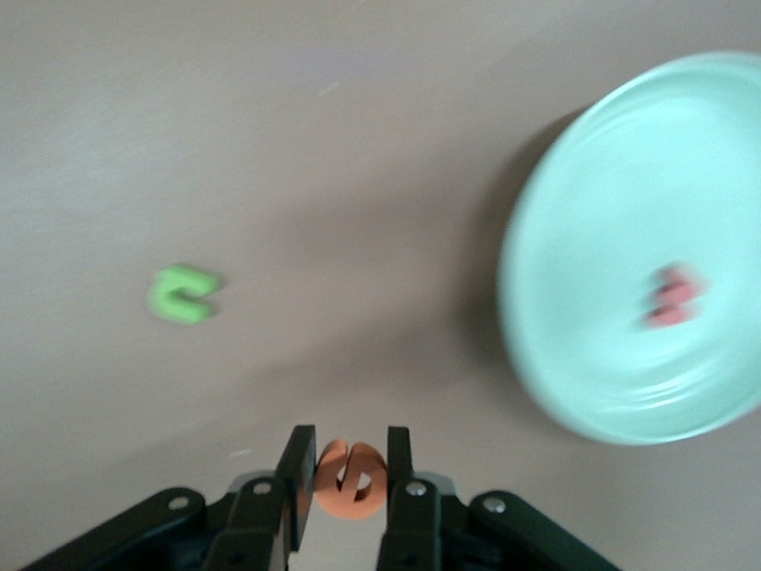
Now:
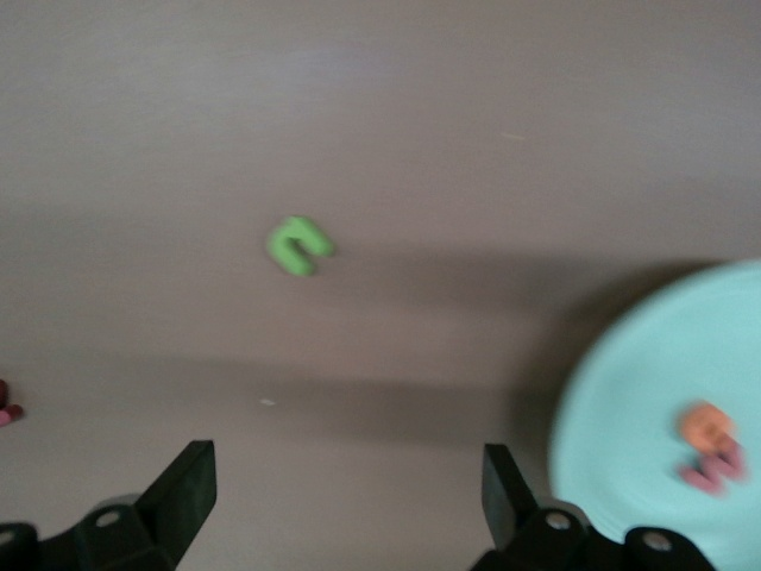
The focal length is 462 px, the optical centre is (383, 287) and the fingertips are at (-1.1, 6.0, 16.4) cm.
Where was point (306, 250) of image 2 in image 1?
[194, 295]
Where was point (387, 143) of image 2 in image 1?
[215, 155]
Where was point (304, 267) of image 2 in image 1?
[201, 310]
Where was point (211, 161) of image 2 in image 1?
[53, 257]
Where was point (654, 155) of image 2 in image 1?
[472, 40]
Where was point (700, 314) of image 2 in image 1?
[587, 169]
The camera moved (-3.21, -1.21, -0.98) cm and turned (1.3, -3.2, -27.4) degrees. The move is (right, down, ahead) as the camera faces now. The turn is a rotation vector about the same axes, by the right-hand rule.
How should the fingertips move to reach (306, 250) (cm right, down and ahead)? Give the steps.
Match in image 1: (194, 295)
Lens distortion: small
Without the rotation = (194, 295) rotated by (-1.3, 3.2, 27.4) degrees = (237, 225)
Parallax in x = 237 - 306 = -69 px
Pixels from centre = 237 - 383 = -146 px
Depth = (focal length * move right - pixels from centre * move ahead) / parallax = (462 * (-3.21) - (-146) * (-0.98)) / (-69) = (-1483.02 - 143.08) / (-69) = -1626.1 / (-69) = 23.6 cm
Right of the camera = (x - centre x) * depth / focal length = (306 - 383) * 23.6 / 462 = -3.9 cm
Down from the camera = (y - centre y) * depth / focal length = (250 - 287) * 23.6 / 462 = -1.9 cm
From the fingertips = (right, down, depth) - fingertips = (-3.9, -1.9, 23.6) - (-1.1, 6.0, 16.4) = (-2.8, -7.9, 7.2) cm
Would closing now pinch that exact spot? no
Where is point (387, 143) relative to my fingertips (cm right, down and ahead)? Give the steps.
Match in image 1: (215, 155)
Lens distortion: small
Without the rotation = (215, 155) rotated by (-1.3, 3.2, 27.4) degrees = (319, 113)
Parallax in x = 319 - 387 = -68 px
Pixels from centre = 319 - 383 = -64 px
Depth = (focal length * move right - pixels from centre * move ahead) / parallax = (462 * (-3.21) - (-64) * (-0.98)) / (-68) = (-1483.02 - 62.72) / (-68) = -1545.74 / (-68) = 22.7 cm
Right of the camera = (x - centre x) * depth / focal length = (387 - 383) * 22.7 / 462 = 0.2 cm
Down from the camera = (y - centre y) * depth / focal length = (143 - 287) * 22.7 / 462 = -7.1 cm
From the fingertips = (right, down, depth) - fingertips = (0.2, -7.1, 22.7) - (-1.1, 6.0, 16.4) = (1.3, -13.1, 6.3) cm
Would closing now pinch that exact spot? no
